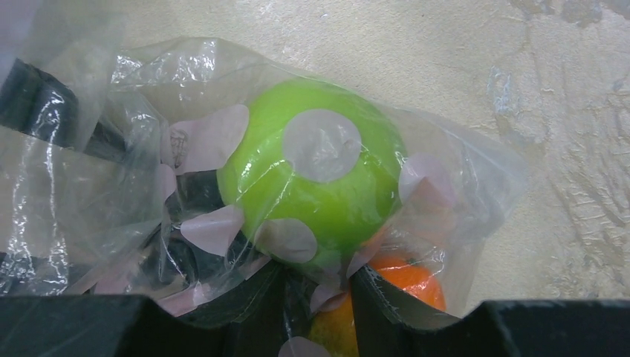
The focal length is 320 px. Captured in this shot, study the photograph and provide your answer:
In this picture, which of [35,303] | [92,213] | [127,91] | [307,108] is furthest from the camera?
[127,91]

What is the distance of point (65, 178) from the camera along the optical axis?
12.3 centimetres

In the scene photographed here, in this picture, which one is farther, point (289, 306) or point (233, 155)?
point (289, 306)

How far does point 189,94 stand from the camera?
169 millimetres

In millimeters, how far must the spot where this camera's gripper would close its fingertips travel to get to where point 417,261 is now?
52

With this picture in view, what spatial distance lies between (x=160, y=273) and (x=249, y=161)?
63 mm

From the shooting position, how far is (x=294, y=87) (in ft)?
0.389

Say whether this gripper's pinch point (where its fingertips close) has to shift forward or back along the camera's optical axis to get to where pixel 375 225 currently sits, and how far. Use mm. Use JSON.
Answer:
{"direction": "back", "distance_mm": 41}

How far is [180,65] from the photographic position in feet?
0.561

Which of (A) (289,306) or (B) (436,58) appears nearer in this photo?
(A) (289,306)

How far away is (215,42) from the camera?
0.178 meters

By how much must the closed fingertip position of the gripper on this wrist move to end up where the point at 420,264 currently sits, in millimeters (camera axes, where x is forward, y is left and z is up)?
(13, -52, -4)

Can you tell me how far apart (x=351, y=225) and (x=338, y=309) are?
0.161 feet

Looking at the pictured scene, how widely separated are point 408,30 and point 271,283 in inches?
5.73

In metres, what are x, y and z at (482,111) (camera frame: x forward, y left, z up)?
(0.172, -0.087, 0.038)

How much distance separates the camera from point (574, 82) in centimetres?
16.7

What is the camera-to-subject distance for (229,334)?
0.060 metres

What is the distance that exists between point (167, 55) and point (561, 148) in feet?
0.713

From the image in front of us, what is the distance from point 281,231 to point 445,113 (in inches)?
4.65

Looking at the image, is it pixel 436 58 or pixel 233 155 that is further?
pixel 436 58

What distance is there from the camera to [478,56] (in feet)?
0.556

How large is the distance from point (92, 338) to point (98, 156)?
123 mm

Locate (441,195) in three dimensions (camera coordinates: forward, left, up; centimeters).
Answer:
(11.1, -4.2, -0.4)

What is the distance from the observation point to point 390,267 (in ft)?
0.479

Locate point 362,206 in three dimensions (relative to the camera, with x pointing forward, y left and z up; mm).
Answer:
(101, -13, -7)

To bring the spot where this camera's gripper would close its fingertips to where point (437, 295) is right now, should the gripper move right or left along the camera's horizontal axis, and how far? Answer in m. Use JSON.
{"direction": "right", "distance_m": 0.055}

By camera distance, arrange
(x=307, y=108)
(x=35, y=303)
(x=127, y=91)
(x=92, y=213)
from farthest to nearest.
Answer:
1. (x=127, y=91)
2. (x=92, y=213)
3. (x=307, y=108)
4. (x=35, y=303)
